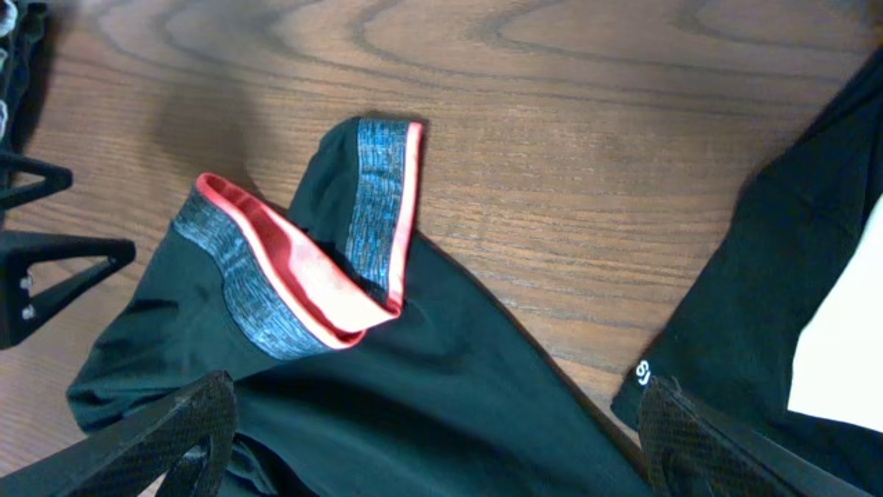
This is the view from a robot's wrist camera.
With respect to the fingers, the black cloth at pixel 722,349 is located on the right.
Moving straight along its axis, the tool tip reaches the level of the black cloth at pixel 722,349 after 5.5 in.
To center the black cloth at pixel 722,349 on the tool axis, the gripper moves 6.5 in right and 3.6 in down.
